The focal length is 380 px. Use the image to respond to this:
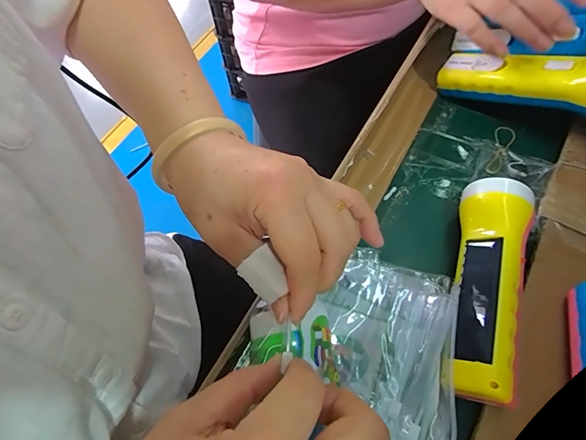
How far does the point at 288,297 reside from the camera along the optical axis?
0.684ft

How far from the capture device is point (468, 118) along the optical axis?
0.405 meters

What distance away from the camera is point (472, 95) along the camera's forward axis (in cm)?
38.9

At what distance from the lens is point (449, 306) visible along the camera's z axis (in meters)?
0.275

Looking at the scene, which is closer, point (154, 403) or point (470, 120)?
point (154, 403)

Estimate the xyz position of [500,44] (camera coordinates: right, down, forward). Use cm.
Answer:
(18.1, -15.3, 33.2)

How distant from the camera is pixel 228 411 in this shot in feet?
0.568

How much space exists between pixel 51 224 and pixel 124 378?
0.103 metres

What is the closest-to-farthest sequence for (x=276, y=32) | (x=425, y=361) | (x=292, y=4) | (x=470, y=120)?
(x=425, y=361) → (x=470, y=120) → (x=292, y=4) → (x=276, y=32)

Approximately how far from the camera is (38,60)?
212 mm

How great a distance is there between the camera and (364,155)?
387 millimetres

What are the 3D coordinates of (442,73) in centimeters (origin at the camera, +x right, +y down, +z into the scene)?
(15.6, -15.3, 39.8)

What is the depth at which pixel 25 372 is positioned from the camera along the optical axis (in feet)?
0.563

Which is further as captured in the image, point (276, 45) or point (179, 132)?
point (276, 45)

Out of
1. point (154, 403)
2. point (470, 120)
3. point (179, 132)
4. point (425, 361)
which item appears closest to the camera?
point (179, 132)

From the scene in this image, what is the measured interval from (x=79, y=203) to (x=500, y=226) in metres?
0.291

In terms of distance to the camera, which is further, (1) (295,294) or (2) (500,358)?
(2) (500,358)

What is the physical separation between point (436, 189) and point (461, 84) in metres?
0.113

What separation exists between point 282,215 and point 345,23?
53.2cm

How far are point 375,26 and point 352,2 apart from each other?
0.667 feet

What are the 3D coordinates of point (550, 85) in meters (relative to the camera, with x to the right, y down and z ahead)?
(0.221, -0.115, 0.326)

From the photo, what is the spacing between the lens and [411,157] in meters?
0.385

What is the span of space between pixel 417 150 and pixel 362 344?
208 millimetres
